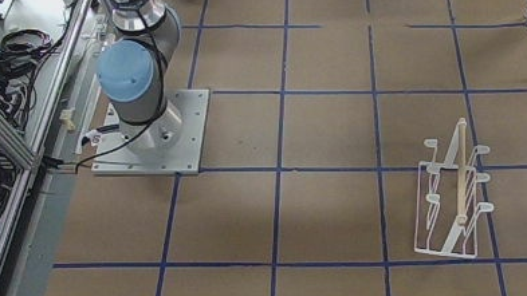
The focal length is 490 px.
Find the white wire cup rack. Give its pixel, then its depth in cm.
(447, 196), 113.8 cm
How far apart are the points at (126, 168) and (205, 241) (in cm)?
27.9
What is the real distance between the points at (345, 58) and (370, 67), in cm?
7.6
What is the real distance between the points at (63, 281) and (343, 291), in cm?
59.2
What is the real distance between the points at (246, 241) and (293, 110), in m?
0.378
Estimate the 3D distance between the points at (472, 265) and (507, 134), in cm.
37.0
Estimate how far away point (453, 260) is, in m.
1.062
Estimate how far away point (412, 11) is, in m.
1.447
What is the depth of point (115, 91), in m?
1.028
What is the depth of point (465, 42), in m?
1.389
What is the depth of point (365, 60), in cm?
134.8
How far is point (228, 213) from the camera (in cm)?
112.3
